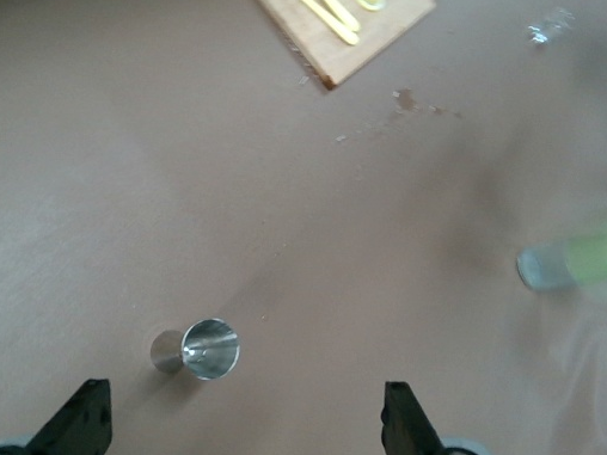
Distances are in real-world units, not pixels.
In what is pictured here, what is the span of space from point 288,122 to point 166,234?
0.744 ft

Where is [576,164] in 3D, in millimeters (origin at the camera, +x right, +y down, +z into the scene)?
(557, -130, 968)

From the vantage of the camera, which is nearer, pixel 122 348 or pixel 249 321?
pixel 122 348

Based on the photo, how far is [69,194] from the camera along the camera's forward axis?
0.444 m

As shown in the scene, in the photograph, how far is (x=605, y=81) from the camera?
1140mm

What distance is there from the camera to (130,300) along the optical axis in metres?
0.451

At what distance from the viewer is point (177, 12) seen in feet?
1.825

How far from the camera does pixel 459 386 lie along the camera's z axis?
2.132 feet

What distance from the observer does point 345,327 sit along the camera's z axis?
0.576 metres

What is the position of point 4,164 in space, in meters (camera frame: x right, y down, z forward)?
(-0.283, -0.060, 0.419)

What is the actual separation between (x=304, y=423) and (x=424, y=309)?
0.237 m

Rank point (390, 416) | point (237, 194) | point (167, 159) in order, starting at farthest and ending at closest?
1. point (237, 194)
2. point (167, 159)
3. point (390, 416)

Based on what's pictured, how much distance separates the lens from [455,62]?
2.742 feet

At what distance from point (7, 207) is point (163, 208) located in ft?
0.479

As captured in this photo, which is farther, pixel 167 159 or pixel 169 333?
pixel 167 159

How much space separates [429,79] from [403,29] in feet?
0.307

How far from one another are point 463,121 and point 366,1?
0.260 m

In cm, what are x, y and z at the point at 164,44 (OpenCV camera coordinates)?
(-16.6, -21.8, 53.7)

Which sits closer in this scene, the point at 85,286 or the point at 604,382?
the point at 85,286

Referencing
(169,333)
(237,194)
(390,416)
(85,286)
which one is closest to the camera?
(390,416)

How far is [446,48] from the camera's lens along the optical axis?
2.730ft

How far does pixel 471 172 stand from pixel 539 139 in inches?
9.49

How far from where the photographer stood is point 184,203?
50.4 centimetres
